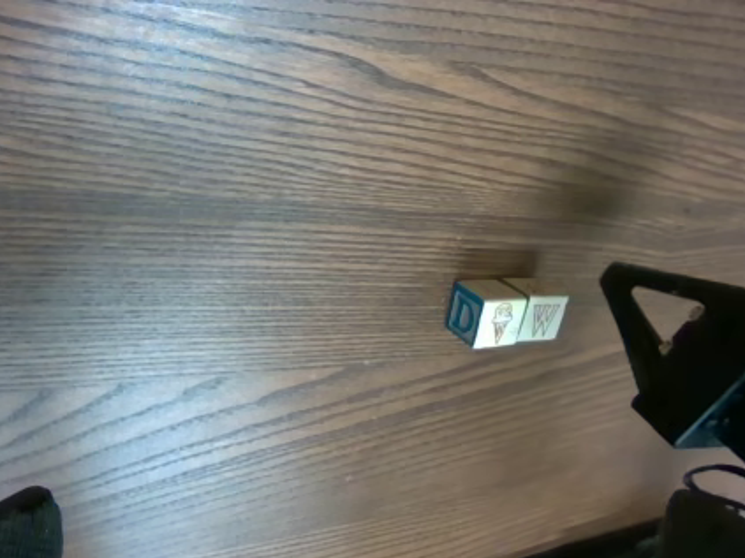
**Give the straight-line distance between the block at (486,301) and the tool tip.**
22.7 centimeters

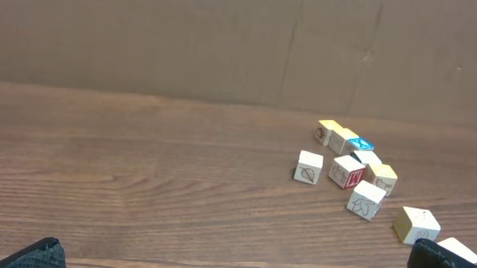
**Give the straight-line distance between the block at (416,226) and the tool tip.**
31.8 centimeters

